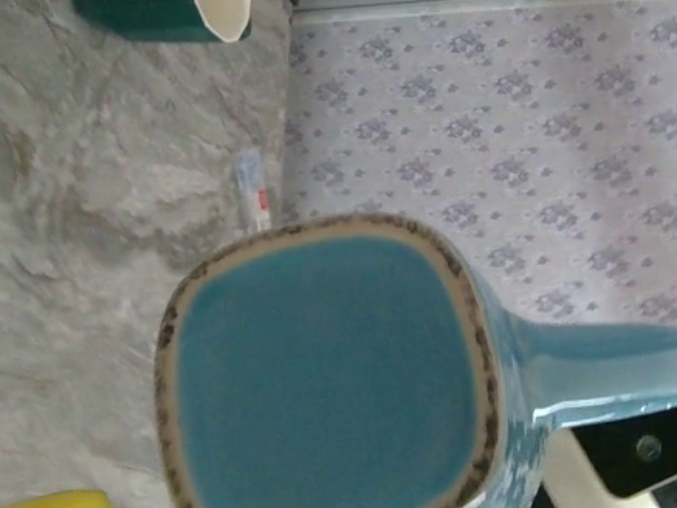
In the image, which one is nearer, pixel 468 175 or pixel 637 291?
pixel 637 291

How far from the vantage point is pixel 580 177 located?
768 millimetres

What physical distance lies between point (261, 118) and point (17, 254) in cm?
38.2

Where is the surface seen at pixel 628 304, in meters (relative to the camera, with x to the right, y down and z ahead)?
(0.368, 0.063, 0.734)

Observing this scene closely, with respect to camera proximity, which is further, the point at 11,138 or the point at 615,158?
the point at 615,158

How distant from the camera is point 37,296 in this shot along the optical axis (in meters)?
0.462

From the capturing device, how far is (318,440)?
8.5 cm

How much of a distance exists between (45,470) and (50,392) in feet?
0.190

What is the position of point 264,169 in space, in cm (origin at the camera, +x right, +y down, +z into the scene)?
(-8.9, -10.3, 77.4)

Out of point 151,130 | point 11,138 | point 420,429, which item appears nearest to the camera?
point 420,429

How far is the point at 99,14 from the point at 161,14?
5.9cm

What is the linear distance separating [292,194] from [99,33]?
42.1cm

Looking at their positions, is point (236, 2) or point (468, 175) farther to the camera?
point (468, 175)

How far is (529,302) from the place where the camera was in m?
0.778

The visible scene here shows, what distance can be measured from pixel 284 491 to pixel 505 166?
0.771m

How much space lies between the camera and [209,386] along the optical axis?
89 mm

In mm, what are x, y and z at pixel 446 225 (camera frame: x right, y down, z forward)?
(149, -39, 827)

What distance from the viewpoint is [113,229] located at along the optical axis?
532 millimetres

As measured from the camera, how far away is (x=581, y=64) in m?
0.778

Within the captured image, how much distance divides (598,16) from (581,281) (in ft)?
1.133

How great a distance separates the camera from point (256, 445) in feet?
0.283

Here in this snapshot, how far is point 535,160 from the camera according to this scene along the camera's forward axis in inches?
31.13

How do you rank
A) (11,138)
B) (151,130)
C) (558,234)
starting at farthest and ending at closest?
(558,234)
(151,130)
(11,138)
